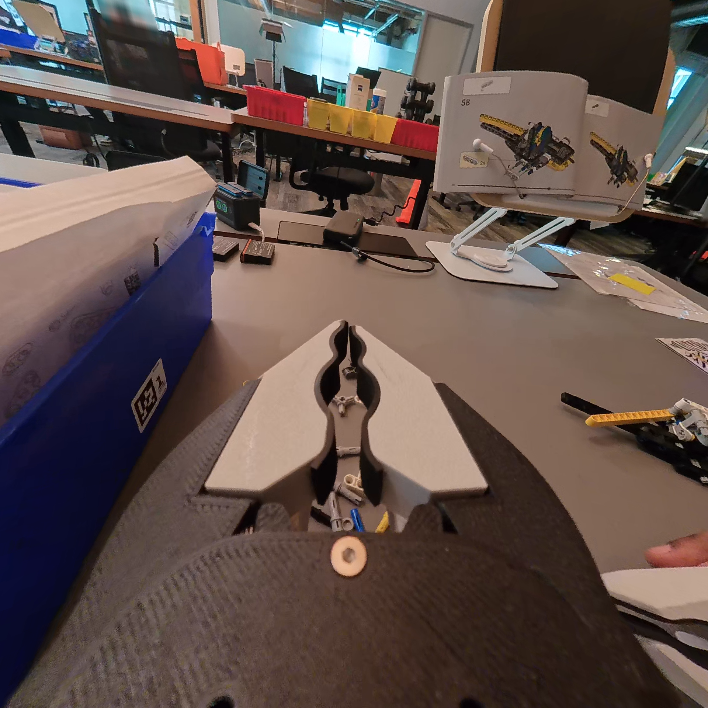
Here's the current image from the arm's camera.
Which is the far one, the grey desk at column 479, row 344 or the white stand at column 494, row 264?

The white stand

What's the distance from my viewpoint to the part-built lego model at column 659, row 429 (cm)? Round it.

27 cm

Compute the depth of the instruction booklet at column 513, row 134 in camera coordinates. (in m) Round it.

0.37 m

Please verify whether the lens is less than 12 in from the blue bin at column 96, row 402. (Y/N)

Y

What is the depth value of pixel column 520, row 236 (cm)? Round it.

358 cm

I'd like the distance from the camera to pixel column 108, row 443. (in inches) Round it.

6 in

